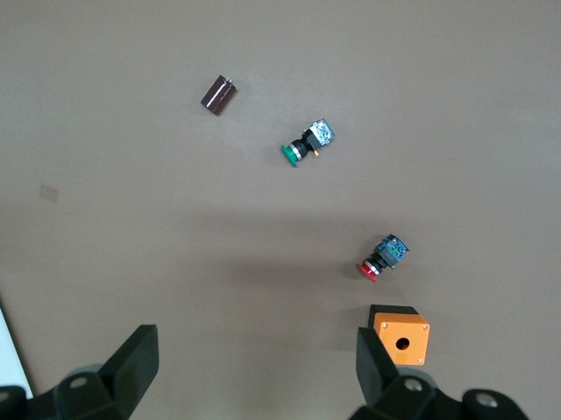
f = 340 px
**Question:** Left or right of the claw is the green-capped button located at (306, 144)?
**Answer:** right

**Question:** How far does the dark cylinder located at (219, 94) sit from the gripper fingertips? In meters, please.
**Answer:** 0.416 m

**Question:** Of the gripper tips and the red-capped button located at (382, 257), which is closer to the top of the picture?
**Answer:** the red-capped button located at (382, 257)

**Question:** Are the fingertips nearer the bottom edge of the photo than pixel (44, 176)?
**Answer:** yes

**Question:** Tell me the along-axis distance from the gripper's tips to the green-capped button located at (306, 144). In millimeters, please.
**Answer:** 363 mm

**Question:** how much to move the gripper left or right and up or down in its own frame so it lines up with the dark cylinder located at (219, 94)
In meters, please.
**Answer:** left by 0.079 m / up by 0.192 m

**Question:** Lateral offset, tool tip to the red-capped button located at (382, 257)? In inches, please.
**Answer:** right by 6.8 in

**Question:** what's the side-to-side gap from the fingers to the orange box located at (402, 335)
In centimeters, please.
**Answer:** right by 20.0 cm

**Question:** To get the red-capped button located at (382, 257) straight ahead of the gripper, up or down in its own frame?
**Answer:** down

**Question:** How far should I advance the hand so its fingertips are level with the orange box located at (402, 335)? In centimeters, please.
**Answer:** 34.0 cm

